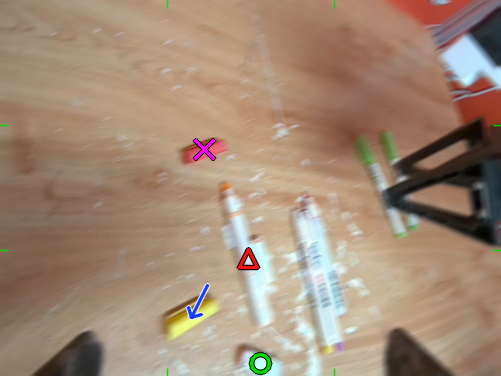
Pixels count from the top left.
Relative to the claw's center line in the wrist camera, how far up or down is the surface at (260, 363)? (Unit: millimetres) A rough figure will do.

down: 141 millimeters

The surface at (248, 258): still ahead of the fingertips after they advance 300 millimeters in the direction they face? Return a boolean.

false

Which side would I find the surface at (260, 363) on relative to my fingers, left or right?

right

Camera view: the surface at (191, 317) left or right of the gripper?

left

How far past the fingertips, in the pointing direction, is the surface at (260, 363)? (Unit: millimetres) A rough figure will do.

87 millimeters

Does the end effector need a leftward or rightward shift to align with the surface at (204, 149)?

left

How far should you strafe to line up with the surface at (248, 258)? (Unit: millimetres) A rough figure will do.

right: 12 millimeters

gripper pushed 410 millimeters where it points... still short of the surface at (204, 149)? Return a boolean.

false

